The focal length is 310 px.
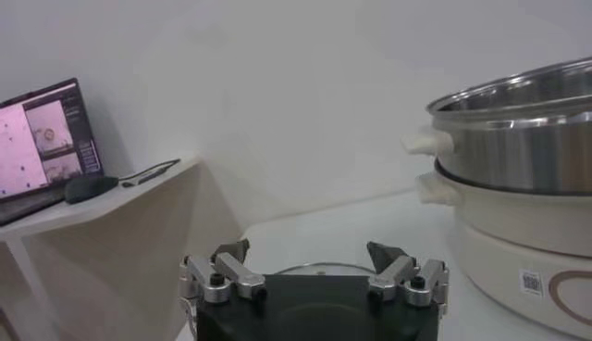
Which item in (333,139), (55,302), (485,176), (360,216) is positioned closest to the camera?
(485,176)

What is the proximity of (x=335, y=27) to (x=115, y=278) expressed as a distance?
947 millimetres

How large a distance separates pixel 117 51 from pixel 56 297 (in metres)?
0.833

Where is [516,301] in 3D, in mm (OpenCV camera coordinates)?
(220, 130, 302)

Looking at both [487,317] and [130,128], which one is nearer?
[487,317]

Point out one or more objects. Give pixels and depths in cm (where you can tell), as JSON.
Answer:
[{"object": "steamer", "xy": [518, 139], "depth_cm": 24.4}, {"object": "lid", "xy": [319, 270]}]

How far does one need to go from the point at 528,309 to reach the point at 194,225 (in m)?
0.738

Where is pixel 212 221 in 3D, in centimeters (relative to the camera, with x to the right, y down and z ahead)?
(-22.9, 13.2, 81.7)

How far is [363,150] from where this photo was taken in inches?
27.77

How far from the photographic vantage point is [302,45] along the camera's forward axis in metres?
0.668

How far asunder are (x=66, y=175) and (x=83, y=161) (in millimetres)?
67

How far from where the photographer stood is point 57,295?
99.2 centimetres

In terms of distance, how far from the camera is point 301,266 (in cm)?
53.3

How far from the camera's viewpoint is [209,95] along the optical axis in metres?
0.729

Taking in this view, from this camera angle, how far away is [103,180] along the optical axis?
580 millimetres

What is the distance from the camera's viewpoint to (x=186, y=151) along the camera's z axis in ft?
2.543

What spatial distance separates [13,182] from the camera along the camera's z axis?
0.797 meters

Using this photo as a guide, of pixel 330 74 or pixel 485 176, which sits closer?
pixel 485 176
